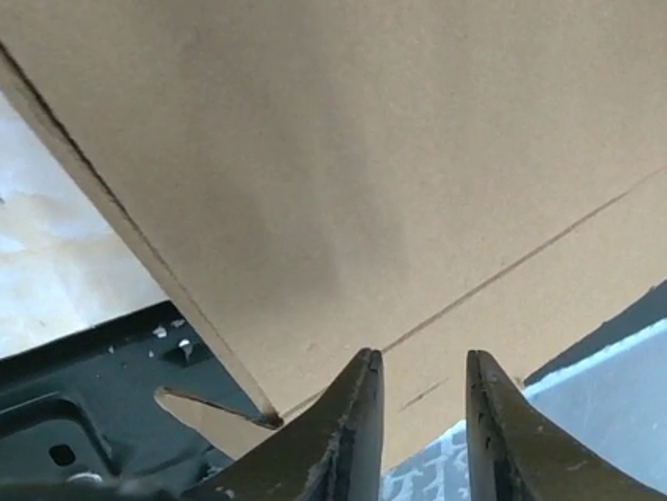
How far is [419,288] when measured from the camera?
0.177 metres

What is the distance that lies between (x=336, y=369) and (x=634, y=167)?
0.107 metres

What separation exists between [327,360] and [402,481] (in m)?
0.187

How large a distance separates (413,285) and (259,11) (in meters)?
0.079

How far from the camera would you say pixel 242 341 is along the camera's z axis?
156 millimetres

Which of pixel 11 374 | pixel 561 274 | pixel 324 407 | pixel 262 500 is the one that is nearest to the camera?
pixel 262 500

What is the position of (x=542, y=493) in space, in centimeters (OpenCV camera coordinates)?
(2.3, 2.7, 7.1)

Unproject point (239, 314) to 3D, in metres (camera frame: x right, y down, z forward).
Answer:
(-0.020, 0.014, 0.153)

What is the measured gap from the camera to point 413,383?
19.3 cm

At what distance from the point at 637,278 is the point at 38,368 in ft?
0.660

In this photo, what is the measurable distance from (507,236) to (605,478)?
11.3 centimetres

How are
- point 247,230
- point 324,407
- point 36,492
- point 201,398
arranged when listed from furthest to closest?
1. point 201,398
2. point 247,230
3. point 324,407
4. point 36,492

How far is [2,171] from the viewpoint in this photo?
0.191 meters

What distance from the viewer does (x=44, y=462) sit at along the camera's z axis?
23.4 cm

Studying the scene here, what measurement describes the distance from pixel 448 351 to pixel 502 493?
0.107m

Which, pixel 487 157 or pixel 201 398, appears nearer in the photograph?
pixel 487 157

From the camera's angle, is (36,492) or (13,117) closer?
(36,492)

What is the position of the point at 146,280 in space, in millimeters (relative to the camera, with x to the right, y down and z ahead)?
(-59, 10, 226)

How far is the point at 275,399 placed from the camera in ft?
0.558

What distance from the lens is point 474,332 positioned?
0.643 feet

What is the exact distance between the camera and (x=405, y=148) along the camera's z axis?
0.154 metres

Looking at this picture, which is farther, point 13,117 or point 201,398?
point 201,398

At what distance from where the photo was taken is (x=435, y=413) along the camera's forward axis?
0.205m
